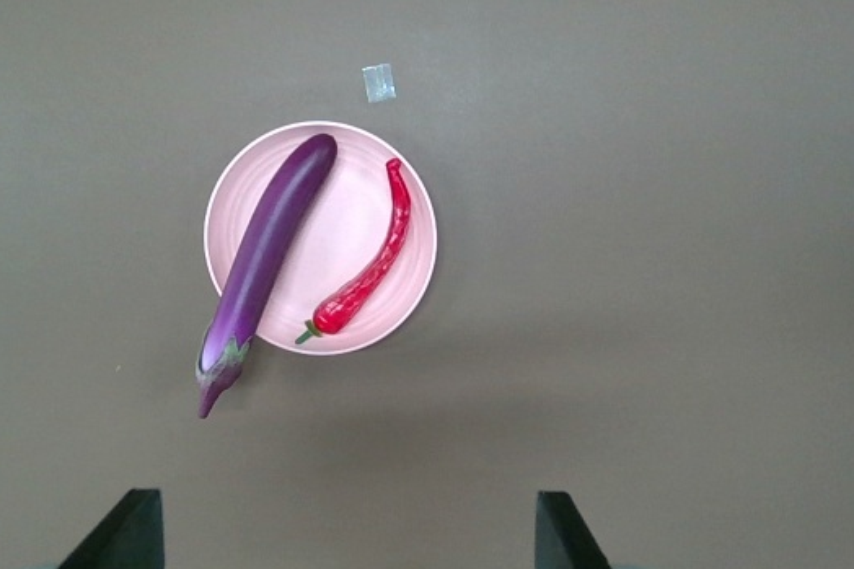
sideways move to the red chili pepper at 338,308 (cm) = left: 3.6
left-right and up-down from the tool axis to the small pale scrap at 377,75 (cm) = left: 0.3, then up: 19.2
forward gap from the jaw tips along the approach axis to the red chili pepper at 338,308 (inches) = 14.7
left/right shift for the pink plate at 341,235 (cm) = left: 3.4
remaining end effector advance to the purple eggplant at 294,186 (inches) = 14.1
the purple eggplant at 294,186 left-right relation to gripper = left
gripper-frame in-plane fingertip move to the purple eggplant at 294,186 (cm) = left: 6.9, then up: 9.6
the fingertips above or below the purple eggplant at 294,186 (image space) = below
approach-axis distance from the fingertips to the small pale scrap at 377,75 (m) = 0.396
